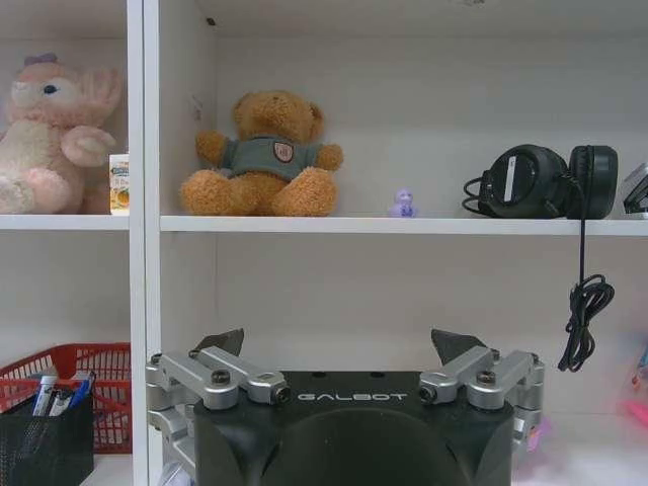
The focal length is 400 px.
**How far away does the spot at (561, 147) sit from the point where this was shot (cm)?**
About 69.3 centimetres.

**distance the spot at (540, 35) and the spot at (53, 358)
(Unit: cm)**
That's roughly 101.6 centimetres.

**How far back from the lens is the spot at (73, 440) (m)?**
Depth: 0.492 metres.

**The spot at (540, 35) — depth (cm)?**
Somewhere near 67.5 centimetres.

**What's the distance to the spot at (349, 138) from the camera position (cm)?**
Estimated at 70.3 centimetres.

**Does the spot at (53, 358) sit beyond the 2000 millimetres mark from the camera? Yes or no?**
No.

